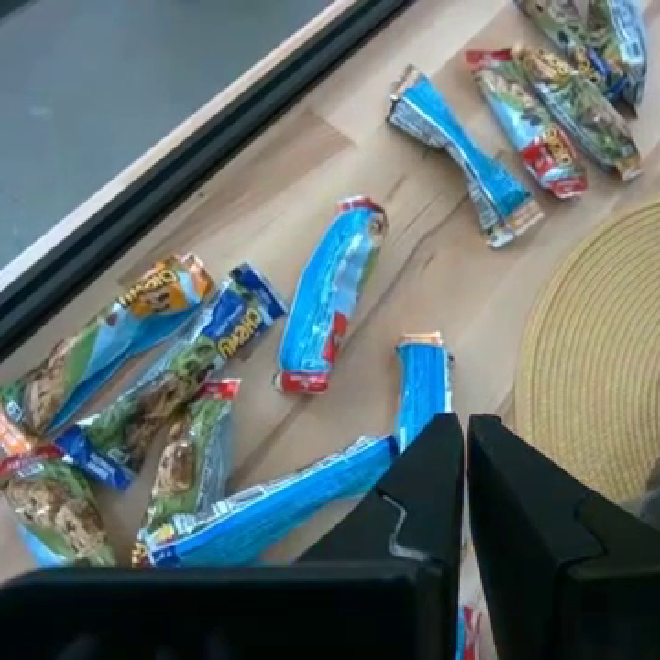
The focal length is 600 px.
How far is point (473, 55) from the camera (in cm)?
43.1
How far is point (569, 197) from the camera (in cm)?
39.8
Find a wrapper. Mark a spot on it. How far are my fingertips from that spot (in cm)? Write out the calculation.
Where the fingertips would meet: at (465, 439), depth ≈ 11.0 cm
Wrapper: at (508, 211), depth ≈ 38.4 cm
Ahead = object depth - fingertip depth = 38.4 - 11.0 = 27.4 cm
Right of the fingertips ≈ 5.3 cm
Down from the fingertips ≈ -9.9 cm
Straight-line distance = sqrt(ahead^2 + right^2 + down^2) = sqrt(27.4^2 + 5.3^2 + (-9.9)^2) = 29.6 cm
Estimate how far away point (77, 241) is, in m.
0.332
